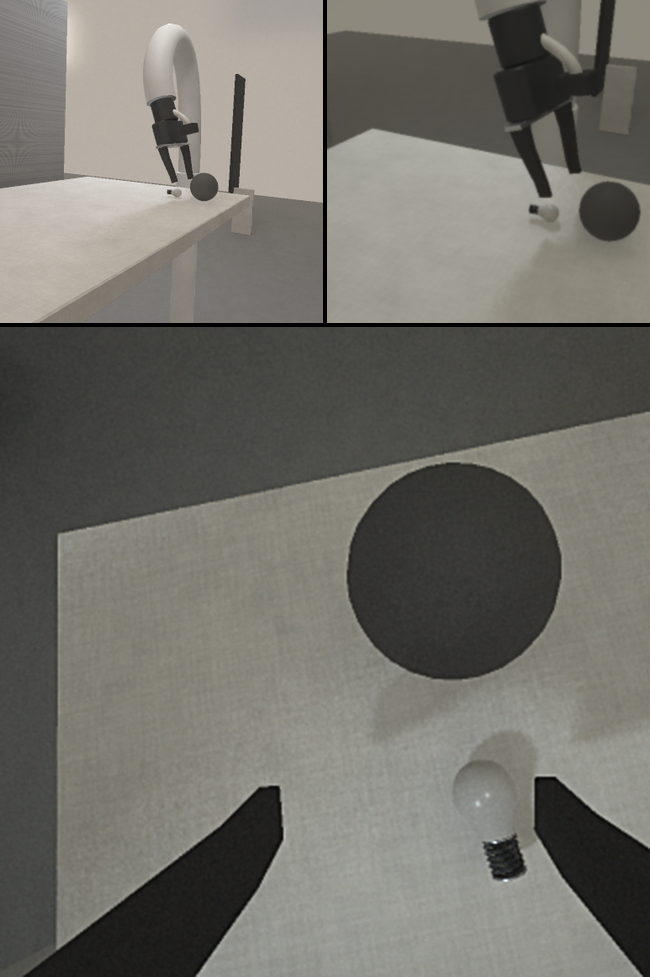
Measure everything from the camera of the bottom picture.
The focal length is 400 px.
Say the depth of the ball at <453, 571>.
A. 2.2in
B. 3.6in
Answer: B
Say the depth of the bulb at <492, 813>.
A. 4.6in
B. 2.1in
Answer: A
Say the depth of the spot at <15, 584>.
A. 44.1in
B. 7.0in
C. 23.9in
D. 12.9in
Answer: A
Say the depth of the spot at <62, 414>.
A. 48.1in
B. 28.8in
Answer: A
Say the depth of the spot at <314, 474>.
A. 57.1in
B. 27.3in
C. 39.5in
Answer: C
Say the depth of the spot at <13, 671>.
A. 10.1in
B. 41.8in
C. 20.5in
Answer: B
How far is the spot at <51, 505> from me, looking through this camera?
A. 25.4in
B. 45.5in
C. 81.3in
Answer: B
depth from camera for the spot at <76, 801>
A. 11.8in
B. 6.9in
Answer: B
